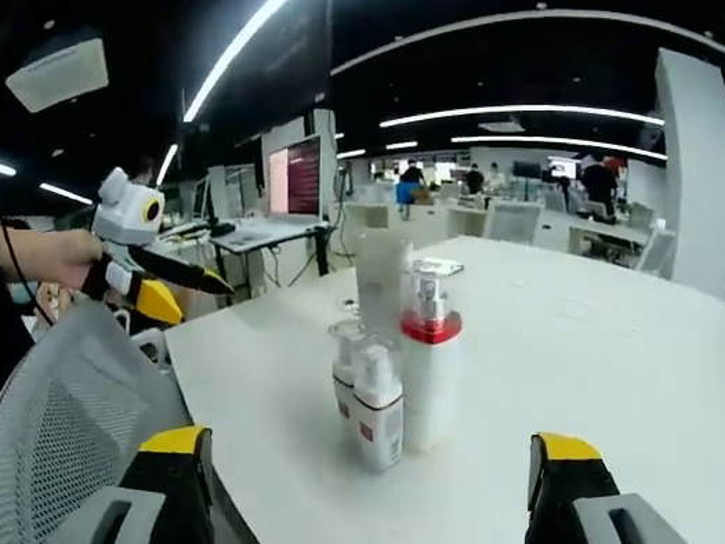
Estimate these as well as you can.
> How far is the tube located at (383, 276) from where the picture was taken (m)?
0.223 m
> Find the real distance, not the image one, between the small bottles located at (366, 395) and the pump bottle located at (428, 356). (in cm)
5.0 cm
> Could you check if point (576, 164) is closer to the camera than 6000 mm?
yes
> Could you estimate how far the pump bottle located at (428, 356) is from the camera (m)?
0.190 m
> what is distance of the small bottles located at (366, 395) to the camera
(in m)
0.183 m
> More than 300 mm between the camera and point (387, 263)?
no
